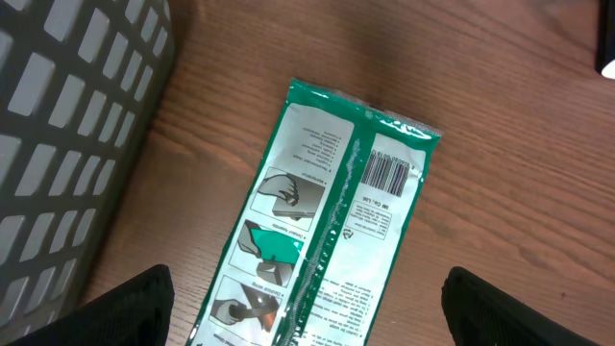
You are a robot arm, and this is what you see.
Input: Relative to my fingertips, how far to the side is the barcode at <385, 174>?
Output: right by 64 mm
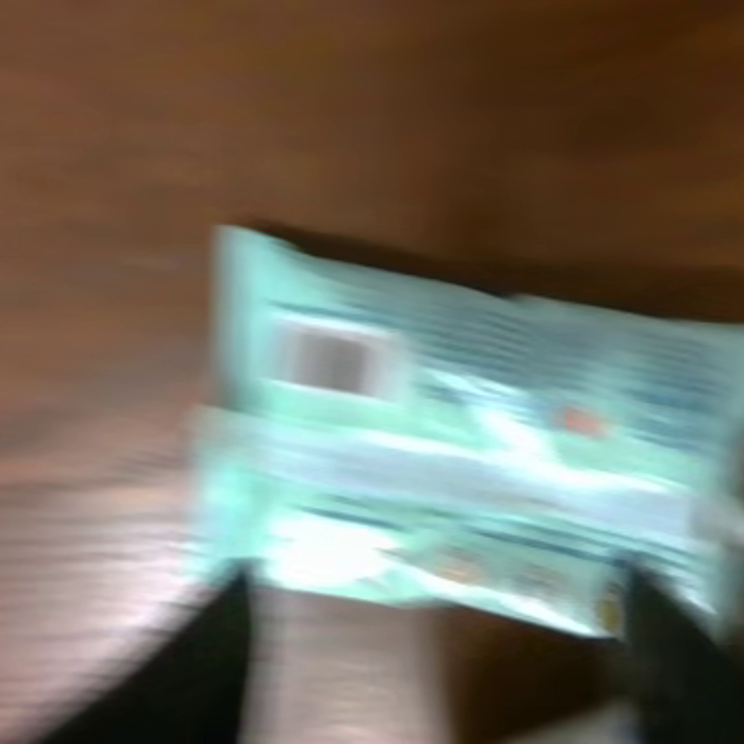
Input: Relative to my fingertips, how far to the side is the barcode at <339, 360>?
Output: left by 20 mm
